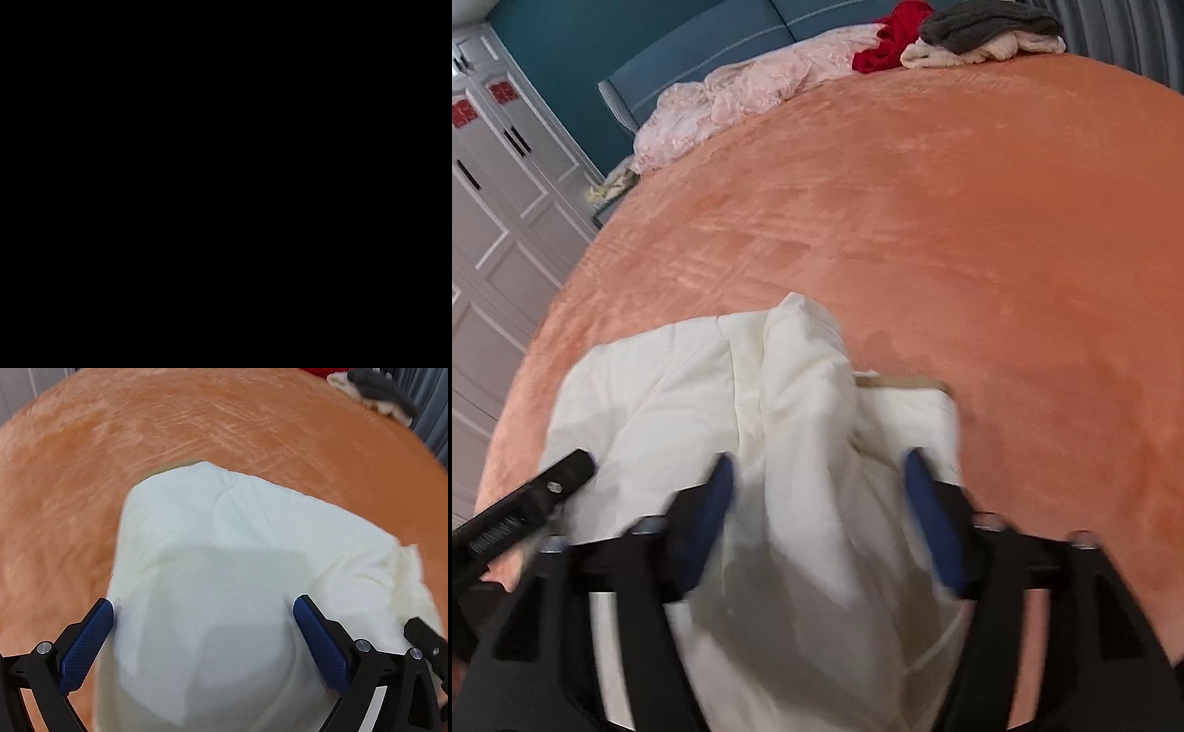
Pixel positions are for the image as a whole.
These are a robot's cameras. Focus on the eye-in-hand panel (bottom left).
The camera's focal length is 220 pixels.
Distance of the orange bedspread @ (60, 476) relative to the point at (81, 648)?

roughly 0.25 meters

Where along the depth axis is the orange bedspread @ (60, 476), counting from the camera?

roughly 0.21 meters

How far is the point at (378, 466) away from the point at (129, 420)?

roughly 0.50 meters

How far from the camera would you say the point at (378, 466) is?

roughly 0.36 meters

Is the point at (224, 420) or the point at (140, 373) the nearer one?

the point at (224, 420)

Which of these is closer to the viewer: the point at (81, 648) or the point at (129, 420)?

the point at (81, 648)

